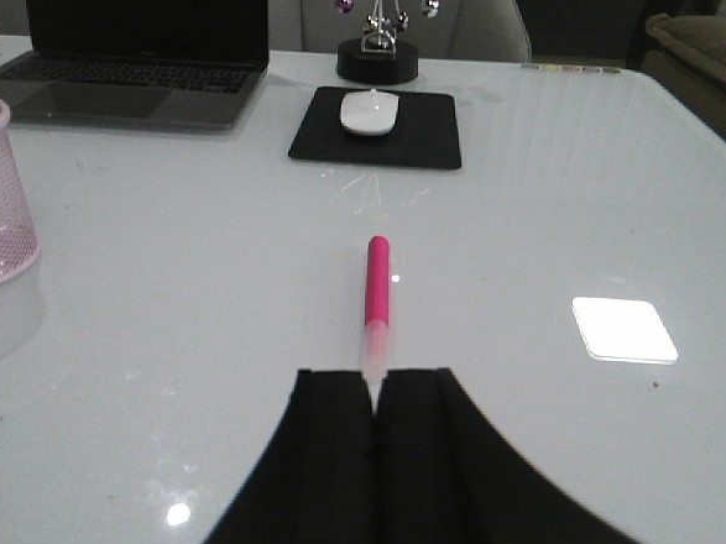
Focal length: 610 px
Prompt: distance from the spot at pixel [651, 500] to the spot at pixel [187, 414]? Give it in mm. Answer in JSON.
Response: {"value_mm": 227}

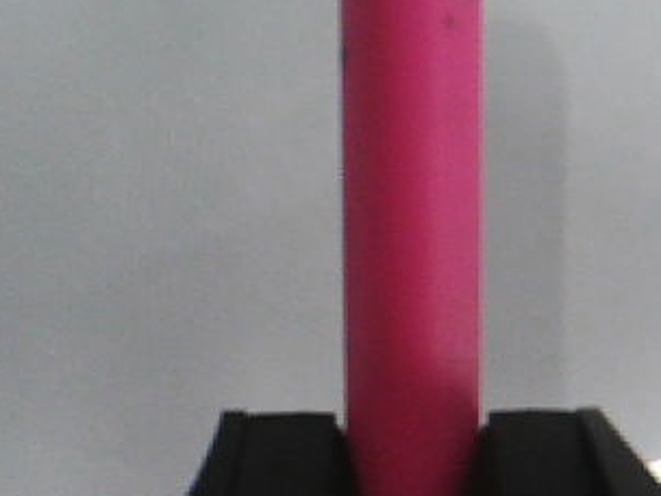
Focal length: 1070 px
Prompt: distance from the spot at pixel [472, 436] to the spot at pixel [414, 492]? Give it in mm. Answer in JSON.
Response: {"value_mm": 8}

